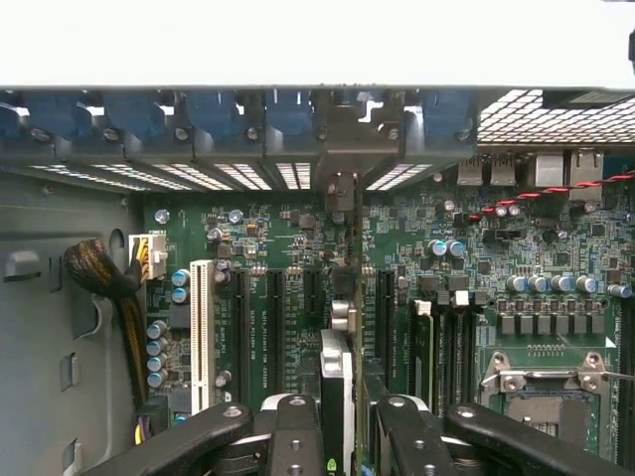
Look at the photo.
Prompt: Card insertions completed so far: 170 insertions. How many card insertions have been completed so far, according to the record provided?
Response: According to the record, 170 insertions have been completed so far.

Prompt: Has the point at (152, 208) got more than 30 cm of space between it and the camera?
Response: no

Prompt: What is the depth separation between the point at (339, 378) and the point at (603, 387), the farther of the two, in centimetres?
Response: It's 8.3 cm farther away.

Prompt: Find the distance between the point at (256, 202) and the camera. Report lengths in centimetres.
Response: About 22.2 cm from the camera.

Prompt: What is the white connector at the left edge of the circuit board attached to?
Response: A bundle of dark cables

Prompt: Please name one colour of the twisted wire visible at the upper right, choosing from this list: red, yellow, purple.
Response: Red

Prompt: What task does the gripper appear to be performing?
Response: The gripper appears to be inserting an expansion card into, or removing it from, a slot inside a computer case.

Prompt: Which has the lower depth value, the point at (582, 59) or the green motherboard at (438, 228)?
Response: The point at (582, 59), it seems.

